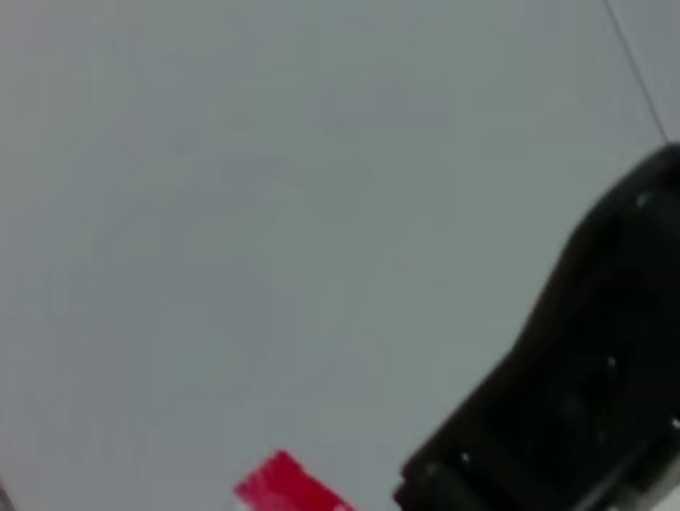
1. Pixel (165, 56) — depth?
Pixel (165, 56) sits about 476 mm away.
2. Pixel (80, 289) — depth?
Pixel (80, 289) sits about 440 mm away.
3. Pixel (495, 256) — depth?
Pixel (495, 256) sits about 591 mm away.
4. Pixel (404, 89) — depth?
Pixel (404, 89) sits about 562 mm away.
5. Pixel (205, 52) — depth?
Pixel (205, 52) sits about 489 mm away.
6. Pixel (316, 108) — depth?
Pixel (316, 108) sits about 525 mm away.
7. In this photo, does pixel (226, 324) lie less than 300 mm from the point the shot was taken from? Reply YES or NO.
NO
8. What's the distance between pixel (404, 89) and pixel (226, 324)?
About 137 mm, straight-line.
